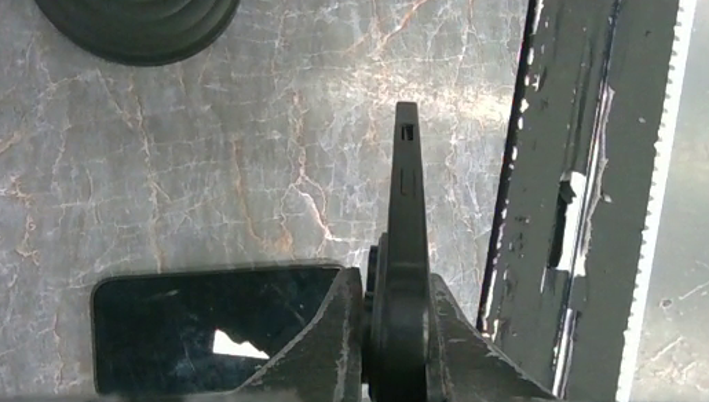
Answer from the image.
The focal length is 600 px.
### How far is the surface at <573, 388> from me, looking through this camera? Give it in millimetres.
410 mm.

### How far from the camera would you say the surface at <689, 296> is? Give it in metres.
0.430 m.

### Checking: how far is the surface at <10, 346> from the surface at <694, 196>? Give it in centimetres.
45.9 cm.

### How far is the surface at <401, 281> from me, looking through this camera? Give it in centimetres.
10.7 cm.

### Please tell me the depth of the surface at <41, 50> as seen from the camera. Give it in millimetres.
335 mm.

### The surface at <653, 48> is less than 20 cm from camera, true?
No.

